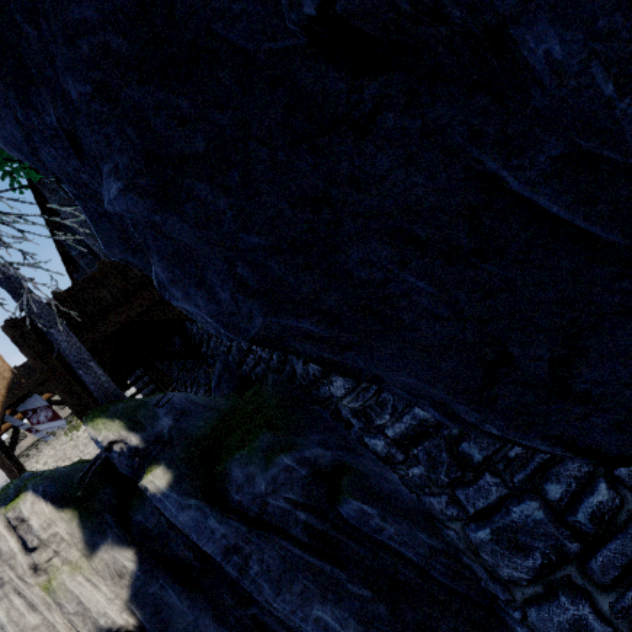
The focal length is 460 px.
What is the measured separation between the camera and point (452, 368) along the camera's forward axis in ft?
7.29

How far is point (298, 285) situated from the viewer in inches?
81.4

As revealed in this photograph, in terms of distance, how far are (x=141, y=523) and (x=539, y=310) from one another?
17.4ft

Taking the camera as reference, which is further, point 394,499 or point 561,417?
point 394,499

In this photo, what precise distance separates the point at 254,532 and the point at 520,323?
3748 millimetres

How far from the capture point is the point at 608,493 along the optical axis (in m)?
3.29

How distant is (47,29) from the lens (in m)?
1.71

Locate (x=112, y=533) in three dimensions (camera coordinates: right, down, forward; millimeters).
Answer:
(-2329, 2456, 5764)

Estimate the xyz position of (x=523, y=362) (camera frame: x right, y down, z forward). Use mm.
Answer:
(896, 190, 2016)

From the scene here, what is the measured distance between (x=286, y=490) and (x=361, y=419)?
1088mm

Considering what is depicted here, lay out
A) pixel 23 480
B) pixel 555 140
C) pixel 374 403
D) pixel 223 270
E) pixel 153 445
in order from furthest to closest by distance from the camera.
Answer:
pixel 23 480 → pixel 153 445 → pixel 374 403 → pixel 223 270 → pixel 555 140

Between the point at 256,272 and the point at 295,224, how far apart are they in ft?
1.26

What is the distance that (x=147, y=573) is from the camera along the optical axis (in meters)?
5.48

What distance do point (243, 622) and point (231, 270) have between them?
14.8 feet

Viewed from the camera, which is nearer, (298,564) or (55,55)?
(55,55)

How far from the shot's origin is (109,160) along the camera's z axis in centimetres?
195

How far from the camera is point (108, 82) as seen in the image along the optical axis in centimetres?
171

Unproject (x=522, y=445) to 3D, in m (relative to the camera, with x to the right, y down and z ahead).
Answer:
(1.23, 0.75, 2.84)

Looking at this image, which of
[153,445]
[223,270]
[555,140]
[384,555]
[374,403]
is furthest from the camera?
[153,445]

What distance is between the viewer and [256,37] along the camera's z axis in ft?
4.55

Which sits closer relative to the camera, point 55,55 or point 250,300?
point 55,55

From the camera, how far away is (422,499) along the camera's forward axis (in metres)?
4.34

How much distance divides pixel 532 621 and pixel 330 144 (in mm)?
3788
